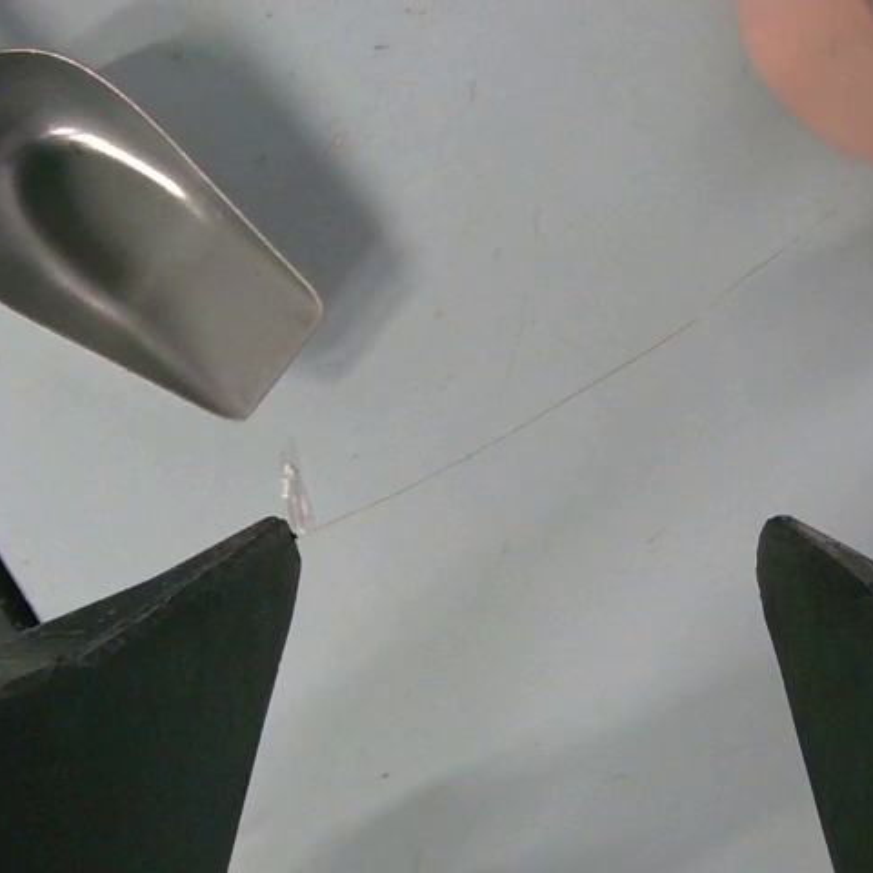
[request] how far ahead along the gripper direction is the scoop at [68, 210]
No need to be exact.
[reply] 16 centimetres ahead.
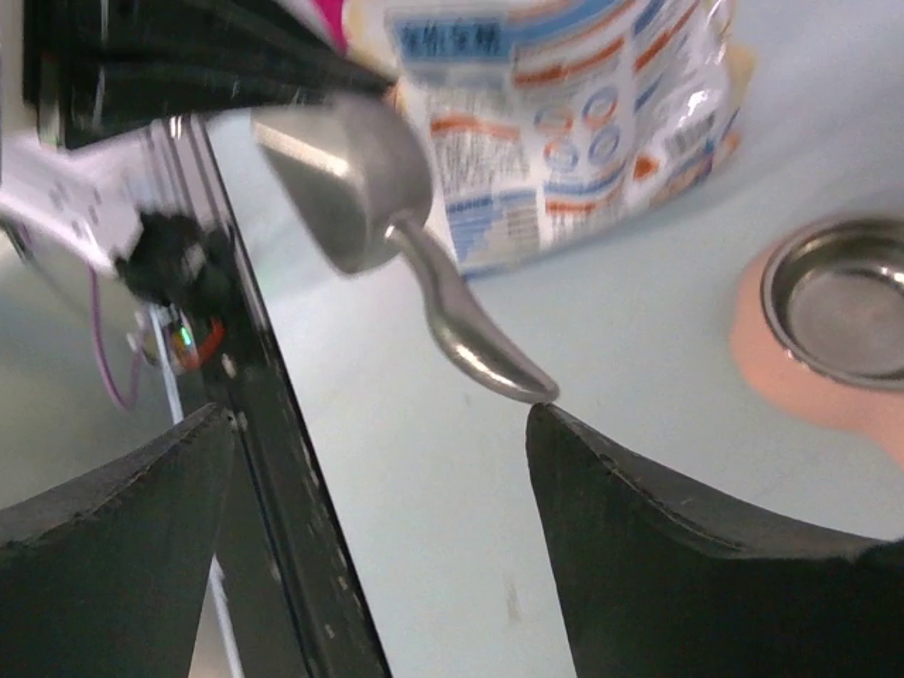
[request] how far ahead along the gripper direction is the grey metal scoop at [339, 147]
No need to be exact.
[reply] 13 centimetres ahead.
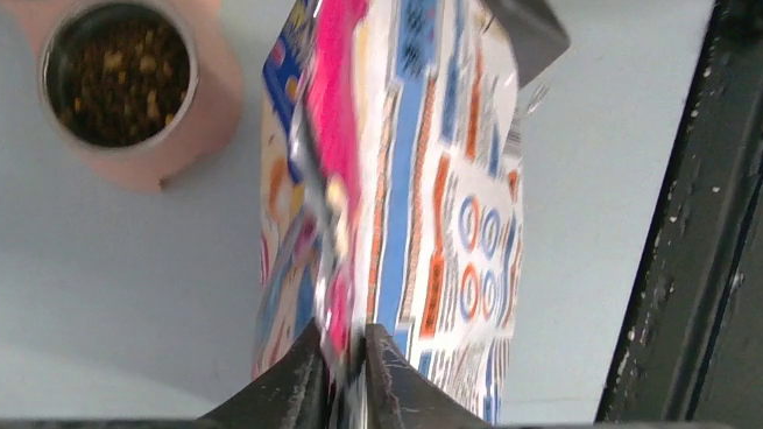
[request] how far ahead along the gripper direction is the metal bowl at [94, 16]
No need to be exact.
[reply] 33 centimetres ahead.
